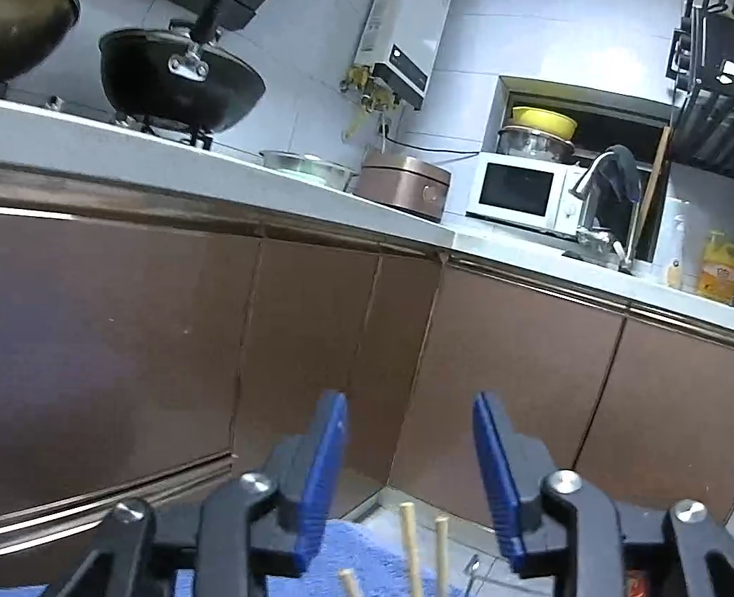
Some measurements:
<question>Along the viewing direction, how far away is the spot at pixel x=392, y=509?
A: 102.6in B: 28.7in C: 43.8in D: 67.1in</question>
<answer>C</answer>
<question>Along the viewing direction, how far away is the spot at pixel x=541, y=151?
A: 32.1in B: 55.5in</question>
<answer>B</answer>
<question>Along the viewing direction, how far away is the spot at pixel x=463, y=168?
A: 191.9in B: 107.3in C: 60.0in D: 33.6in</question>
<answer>C</answer>
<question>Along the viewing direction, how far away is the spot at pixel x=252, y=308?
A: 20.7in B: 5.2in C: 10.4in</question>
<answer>A</answer>
